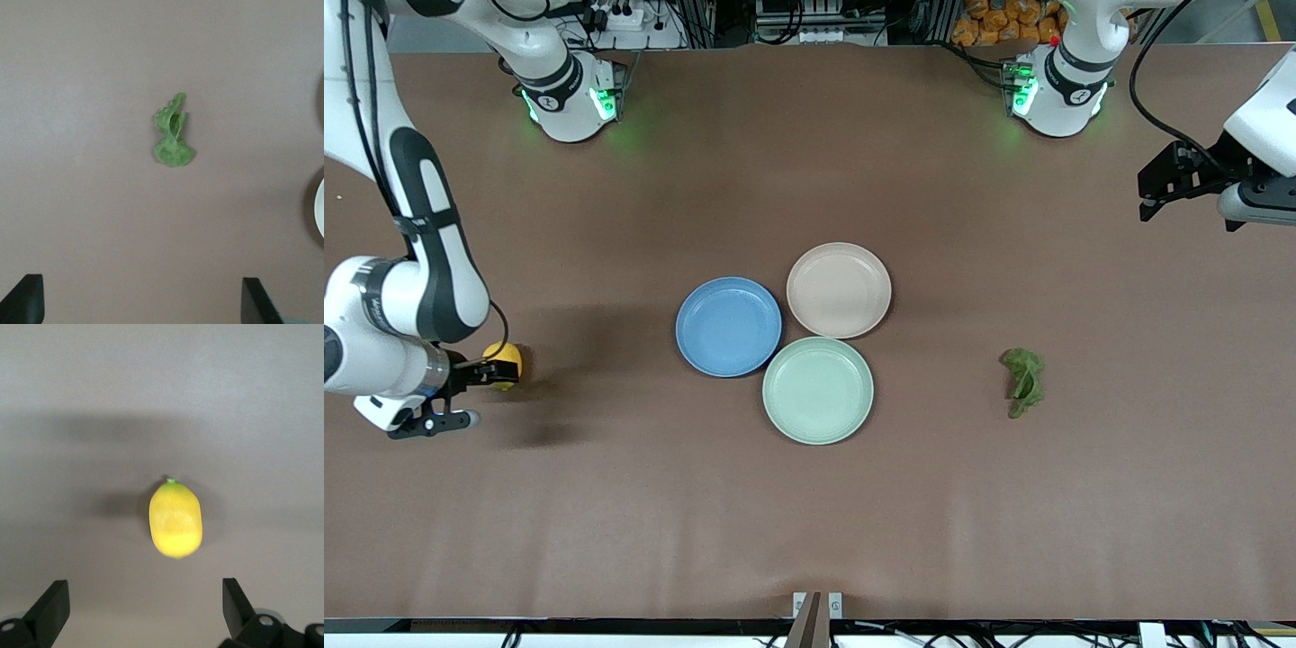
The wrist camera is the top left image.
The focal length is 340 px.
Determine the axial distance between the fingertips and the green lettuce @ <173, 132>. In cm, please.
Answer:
43.6cm
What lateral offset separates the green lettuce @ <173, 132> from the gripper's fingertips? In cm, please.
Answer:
right: 2.5cm
